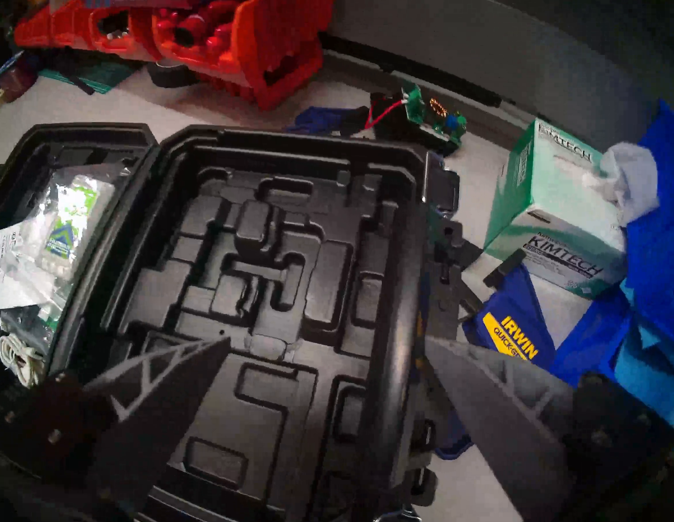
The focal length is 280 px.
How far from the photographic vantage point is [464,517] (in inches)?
6.38

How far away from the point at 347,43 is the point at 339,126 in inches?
5.50

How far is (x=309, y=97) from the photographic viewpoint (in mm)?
348

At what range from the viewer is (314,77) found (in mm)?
369

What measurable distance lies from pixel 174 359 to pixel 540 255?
0.882 feet

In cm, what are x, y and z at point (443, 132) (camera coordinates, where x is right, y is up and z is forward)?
(10.9, 13.2, 27.9)

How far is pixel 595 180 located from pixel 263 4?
29.9 centimetres

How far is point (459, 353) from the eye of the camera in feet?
0.29

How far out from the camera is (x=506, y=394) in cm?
6.5

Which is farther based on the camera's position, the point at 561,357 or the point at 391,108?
the point at 391,108

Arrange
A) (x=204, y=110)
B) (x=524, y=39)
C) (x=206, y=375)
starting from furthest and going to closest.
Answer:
(x=204, y=110), (x=524, y=39), (x=206, y=375)

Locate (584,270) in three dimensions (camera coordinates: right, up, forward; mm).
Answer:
(212, -8, 215)

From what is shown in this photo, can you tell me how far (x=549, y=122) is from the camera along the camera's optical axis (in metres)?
0.24

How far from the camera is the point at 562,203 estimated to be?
0.19m

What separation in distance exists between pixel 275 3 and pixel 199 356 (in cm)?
25.2

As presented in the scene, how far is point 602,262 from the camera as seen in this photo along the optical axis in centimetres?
19.8

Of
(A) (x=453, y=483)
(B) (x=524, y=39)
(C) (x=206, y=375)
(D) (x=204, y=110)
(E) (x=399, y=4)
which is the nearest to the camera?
(C) (x=206, y=375)

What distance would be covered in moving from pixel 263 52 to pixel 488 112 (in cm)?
30.0

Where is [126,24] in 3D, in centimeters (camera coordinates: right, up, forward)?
(-22.0, 25.1, 22.3)

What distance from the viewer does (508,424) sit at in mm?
63

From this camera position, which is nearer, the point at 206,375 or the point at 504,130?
the point at 206,375

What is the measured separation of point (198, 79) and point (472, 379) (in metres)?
0.47

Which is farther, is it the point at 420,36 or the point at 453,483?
the point at 420,36
